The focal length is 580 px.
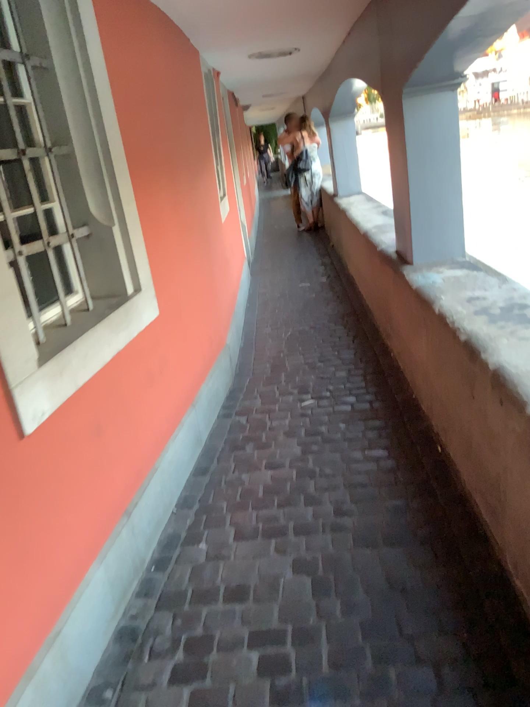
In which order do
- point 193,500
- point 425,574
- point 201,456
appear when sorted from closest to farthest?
point 425,574 → point 193,500 → point 201,456

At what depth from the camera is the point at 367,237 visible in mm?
4664

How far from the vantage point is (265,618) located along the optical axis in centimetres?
175

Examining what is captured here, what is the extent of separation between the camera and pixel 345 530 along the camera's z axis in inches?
81.5

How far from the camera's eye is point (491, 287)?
2.51 m

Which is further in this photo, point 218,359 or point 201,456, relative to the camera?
point 218,359

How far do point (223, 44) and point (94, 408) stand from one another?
9.54ft

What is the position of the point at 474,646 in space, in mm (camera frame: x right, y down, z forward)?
(561, 798, 1552)

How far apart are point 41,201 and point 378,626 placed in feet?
5.42

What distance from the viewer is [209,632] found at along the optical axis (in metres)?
1.73

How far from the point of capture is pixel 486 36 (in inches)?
85.7

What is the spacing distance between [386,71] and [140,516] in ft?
7.70

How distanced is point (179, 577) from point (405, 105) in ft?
7.66

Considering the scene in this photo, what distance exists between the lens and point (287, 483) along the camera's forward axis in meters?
2.40

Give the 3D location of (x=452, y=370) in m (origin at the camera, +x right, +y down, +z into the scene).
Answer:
(0.70, 0.09, 2.16)

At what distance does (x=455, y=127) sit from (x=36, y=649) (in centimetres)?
280

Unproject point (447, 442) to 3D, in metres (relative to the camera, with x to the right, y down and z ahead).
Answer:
(0.74, 0.39, 2.36)

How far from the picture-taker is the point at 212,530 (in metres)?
2.19

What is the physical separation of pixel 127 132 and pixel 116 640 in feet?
5.79

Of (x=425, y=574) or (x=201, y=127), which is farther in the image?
(x=201, y=127)

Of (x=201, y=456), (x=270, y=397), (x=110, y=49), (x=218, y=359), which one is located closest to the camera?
(x=110, y=49)

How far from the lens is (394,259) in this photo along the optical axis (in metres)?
3.47

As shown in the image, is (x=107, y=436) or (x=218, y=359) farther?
(x=218, y=359)
